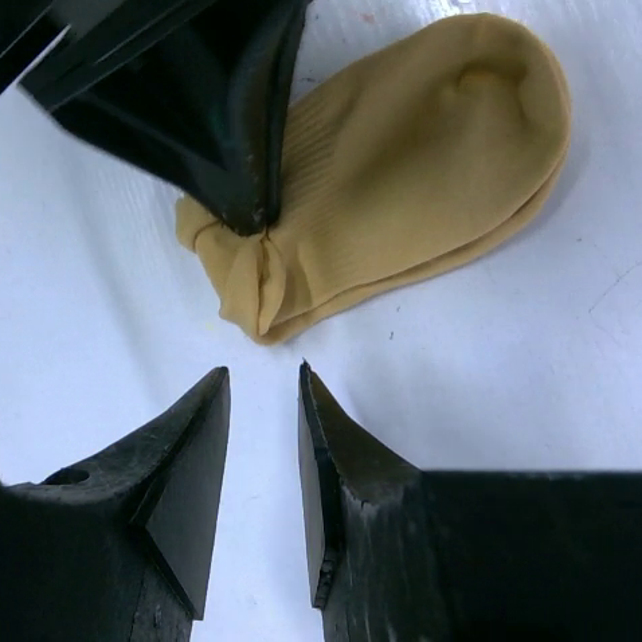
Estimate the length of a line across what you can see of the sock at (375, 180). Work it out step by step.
Actual size ≈ 13.0 cm
Opposite edges: (204, 266), (566, 85)
Size in pixels = sqrt((566 - 204)^2 + (266 - 85)^2) = 405 px
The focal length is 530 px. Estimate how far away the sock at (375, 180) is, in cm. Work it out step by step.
Depth = focal length * actual size / size in pixels = 530 * 13.0 / 405 = 17.0 cm
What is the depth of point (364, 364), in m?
0.20
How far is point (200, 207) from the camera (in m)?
0.20
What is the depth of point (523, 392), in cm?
18.2
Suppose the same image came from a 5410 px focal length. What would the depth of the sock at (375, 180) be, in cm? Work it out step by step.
Depth = focal length * actual size / size in pixels = 5410 * 13.0 / 405 = 173.7 cm
